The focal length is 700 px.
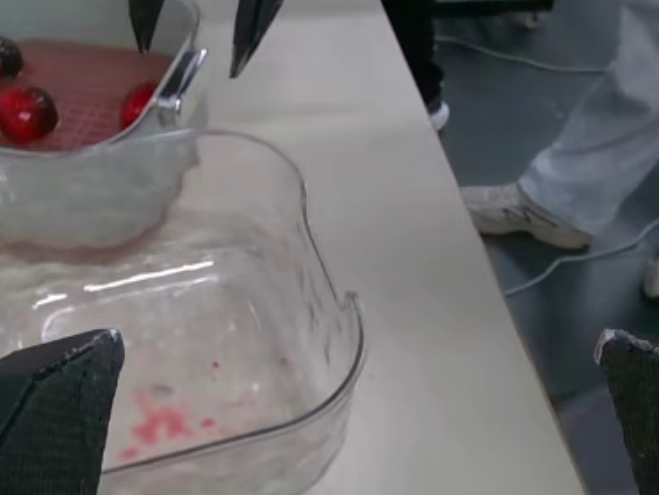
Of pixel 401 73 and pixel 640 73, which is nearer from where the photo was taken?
pixel 401 73

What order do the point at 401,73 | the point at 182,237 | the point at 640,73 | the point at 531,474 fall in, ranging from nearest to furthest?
the point at 531,474
the point at 182,237
the point at 401,73
the point at 640,73

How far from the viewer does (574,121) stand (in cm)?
132.0

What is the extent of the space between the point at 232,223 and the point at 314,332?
0.263 feet

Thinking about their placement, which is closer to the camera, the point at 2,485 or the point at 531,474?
the point at 2,485

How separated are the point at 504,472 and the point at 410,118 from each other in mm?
235

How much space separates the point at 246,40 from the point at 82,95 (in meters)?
0.123

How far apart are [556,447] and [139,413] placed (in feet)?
0.573

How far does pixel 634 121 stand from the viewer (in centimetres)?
121.5

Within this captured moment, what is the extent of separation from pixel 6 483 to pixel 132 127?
26.9 cm

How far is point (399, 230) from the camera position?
1.220 ft

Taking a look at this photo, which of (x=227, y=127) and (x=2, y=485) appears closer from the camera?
(x=2, y=485)

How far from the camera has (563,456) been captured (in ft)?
0.939

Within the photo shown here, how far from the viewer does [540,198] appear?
137.6 cm

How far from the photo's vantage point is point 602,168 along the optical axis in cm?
129.6

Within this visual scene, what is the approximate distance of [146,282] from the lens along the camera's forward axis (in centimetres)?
33.7

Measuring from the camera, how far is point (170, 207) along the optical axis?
356 millimetres

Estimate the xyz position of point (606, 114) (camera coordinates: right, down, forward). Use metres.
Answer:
(0.476, -0.226, 1.243)

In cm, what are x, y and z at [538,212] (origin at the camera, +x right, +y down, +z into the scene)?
(40.6, -6.6, 138.7)

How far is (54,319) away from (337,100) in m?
0.225

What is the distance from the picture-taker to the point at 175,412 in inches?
11.46

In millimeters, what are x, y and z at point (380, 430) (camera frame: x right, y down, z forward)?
(21, 76, 290)

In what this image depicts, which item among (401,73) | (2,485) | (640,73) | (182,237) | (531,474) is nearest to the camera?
(2,485)
